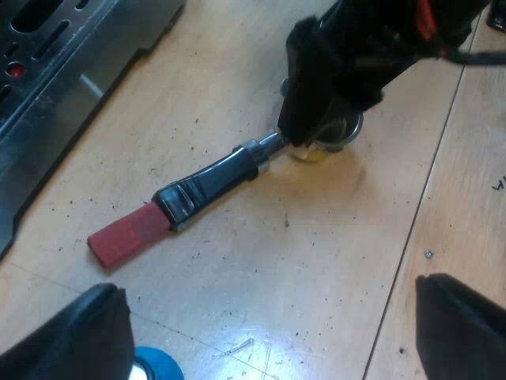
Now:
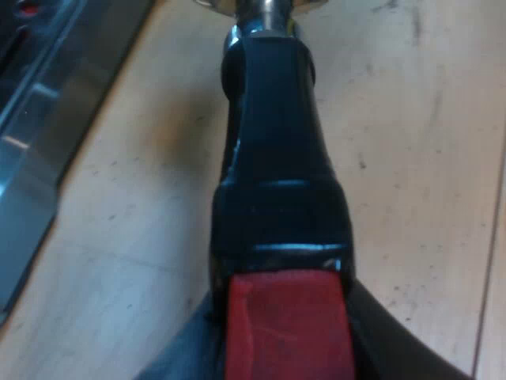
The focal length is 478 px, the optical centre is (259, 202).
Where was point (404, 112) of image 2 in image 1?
[329, 181]
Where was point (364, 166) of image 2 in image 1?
[287, 225]
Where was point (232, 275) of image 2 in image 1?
moved
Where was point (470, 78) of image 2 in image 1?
[392, 157]
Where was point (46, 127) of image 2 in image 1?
[11, 169]
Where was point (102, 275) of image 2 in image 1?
[44, 298]
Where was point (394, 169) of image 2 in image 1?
[313, 230]
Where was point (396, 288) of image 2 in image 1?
[298, 334]
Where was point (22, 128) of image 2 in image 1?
out of view
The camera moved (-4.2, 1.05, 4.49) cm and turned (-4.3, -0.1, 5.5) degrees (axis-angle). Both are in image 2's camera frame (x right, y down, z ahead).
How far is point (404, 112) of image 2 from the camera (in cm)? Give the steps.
Same point in image 1: (329, 181)
Lens distortion: small
Without the rotation = (329, 181) rotated by (4.3, 0.1, -5.5) degrees = (326, 138)
Shift in x = 326 - 404 = -78 px
Pixels from centre = 326 - 259 = 67 px
Depth = (focal length · move right - pixels from centre · move ahead) / shift = (478 · (-4.2) - 67 · 4.49) / (-78) = (-2007.6 - 300.83) / (-78) = -2308.43 / (-78) = 29.6 cm
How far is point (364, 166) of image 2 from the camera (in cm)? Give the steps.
Same point in image 1: (287, 225)
Lens distortion: small
Without the rotation = (287, 225) rotated by (4.3, 0.1, -5.5) degrees = (288, 186)
Shift in x = 288 - 364 = -76 px
Pixels from centre = 288 - 259 = 29 px
Depth = (focal length · move right - pixels from centre · move ahead) / shift = (478 · (-4.2) - 29 · 4.49) / (-76) = (-2007.6 - 130.21) / (-76) = -2137.81 / (-76) = 28.1 cm
